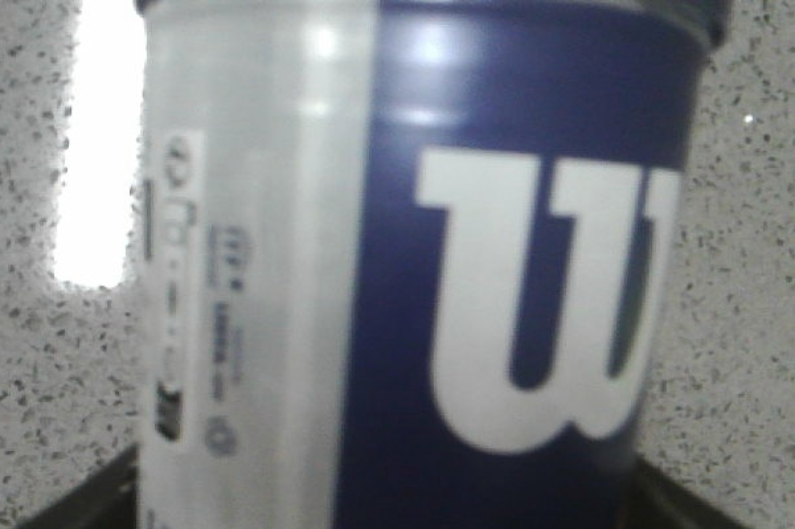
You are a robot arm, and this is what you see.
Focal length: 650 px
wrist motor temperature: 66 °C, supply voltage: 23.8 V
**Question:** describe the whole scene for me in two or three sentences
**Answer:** a blue and silvery-grey cylindrical can with a big white w on it fills most of the view, a bit blurry. behind it is a pale speckled surface with a bright light reflection on the left. dark, blurry gripper fingers show at the bottom corners.

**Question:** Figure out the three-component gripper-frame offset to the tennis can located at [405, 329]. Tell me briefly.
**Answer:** Looks like 0.1 cm right, 4.5 cm up and 3.8 cm back.

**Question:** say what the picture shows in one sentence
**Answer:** a close-up of a blue and grey can with a large white letter w, against a speckled light grey surface.

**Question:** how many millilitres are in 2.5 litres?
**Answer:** 2500 millilitres

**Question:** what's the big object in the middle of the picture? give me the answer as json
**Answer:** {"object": "can"}

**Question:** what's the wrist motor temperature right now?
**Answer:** 66 °C

